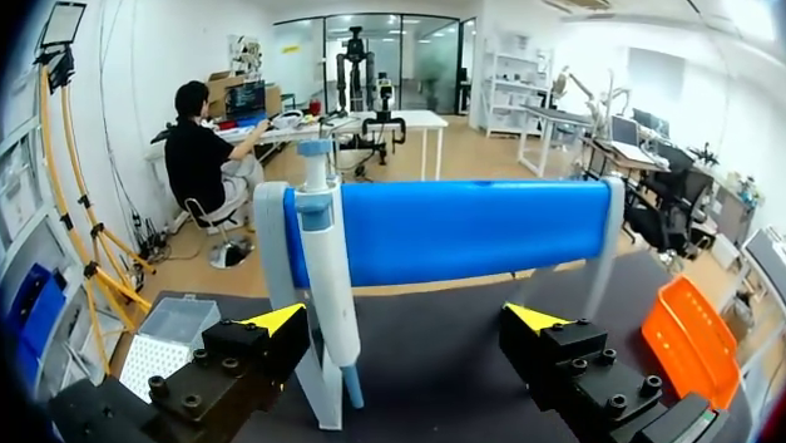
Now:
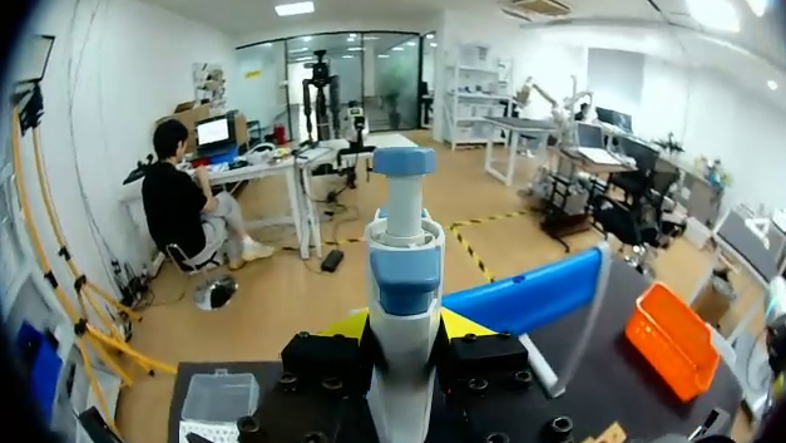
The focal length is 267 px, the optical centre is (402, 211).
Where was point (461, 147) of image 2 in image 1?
[496, 135]
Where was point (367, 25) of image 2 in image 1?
[406, 8]
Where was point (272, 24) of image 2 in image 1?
[310, 2]
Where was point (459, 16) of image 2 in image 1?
[499, 4]
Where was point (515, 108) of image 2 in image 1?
[553, 100]
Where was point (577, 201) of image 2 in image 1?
hidden
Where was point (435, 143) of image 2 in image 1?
[470, 130]
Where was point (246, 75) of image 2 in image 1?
[283, 51]
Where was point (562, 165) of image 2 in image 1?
[594, 158]
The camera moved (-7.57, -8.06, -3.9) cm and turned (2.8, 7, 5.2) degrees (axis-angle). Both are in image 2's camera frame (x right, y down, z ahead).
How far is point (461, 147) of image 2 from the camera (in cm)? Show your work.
Match in image 1: (496, 135)
Lens distortion: small
Corrected for the turn = (496, 135) rotated by (-2.8, -7, -5.2) degrees = (453, 145)
Parallax in x = 453 - 461 = -8 px, too small to triangulate
Depth by eye ≈ 448.4 cm
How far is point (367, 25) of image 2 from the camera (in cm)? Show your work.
Match in image 1: (406, 8)
Lens distortion: too large to triangulate
Depth by eye ≈ 451.2 cm
